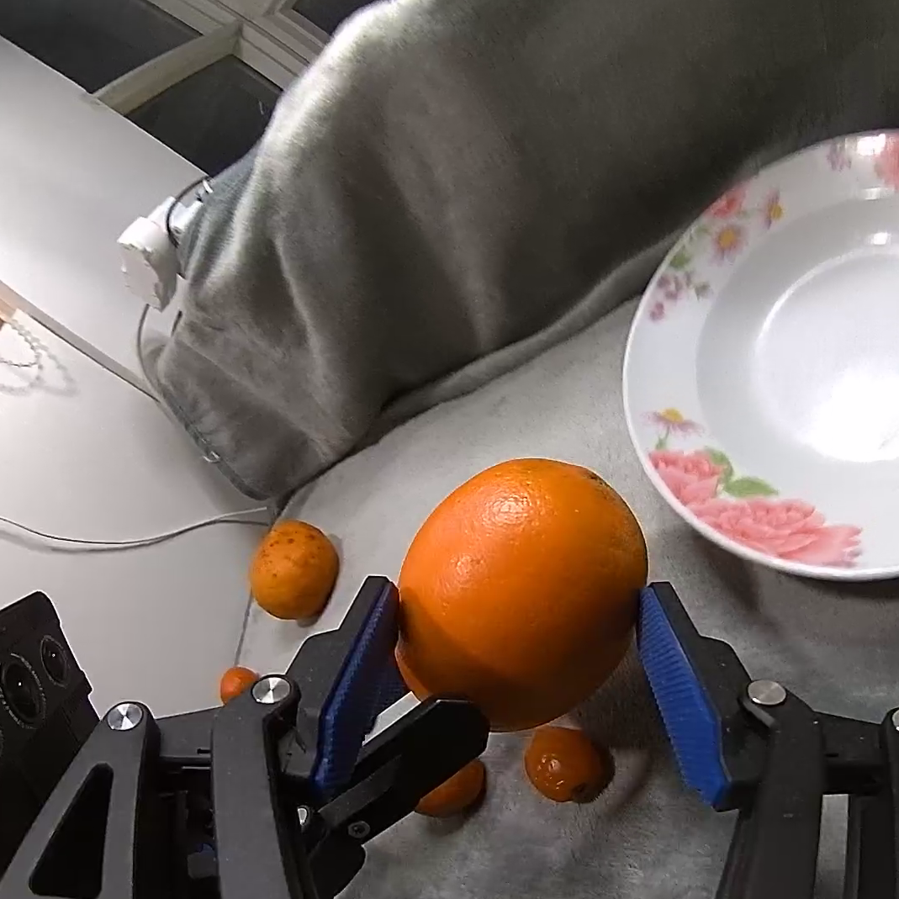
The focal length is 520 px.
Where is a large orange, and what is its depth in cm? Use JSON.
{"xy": [525, 574], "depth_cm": 10.6}
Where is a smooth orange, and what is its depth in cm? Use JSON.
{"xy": [296, 563], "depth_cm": 33.0}
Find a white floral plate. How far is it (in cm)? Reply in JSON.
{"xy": [875, 354], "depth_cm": 14.0}
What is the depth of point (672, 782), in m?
0.127
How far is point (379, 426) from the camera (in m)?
0.402
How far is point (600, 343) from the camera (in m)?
0.261
